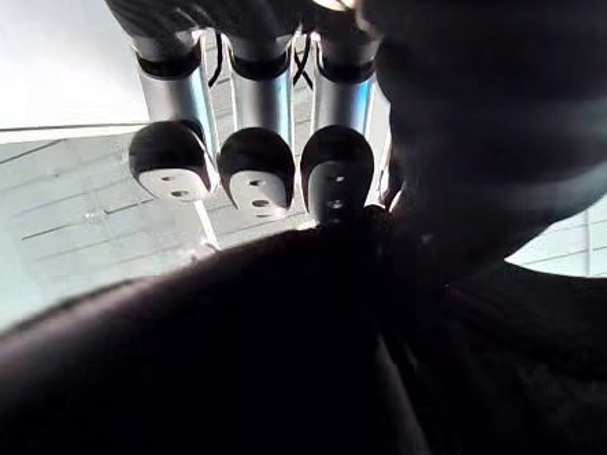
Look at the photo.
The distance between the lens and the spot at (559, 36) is 4.1 cm.
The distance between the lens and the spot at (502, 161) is 4.9 cm.
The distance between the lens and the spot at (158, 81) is 11.6 cm.
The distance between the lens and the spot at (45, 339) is 5.9 cm.
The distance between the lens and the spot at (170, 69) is 10.5 cm.
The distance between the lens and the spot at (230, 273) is 7.3 cm.
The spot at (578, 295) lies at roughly 6.4 cm from the camera.
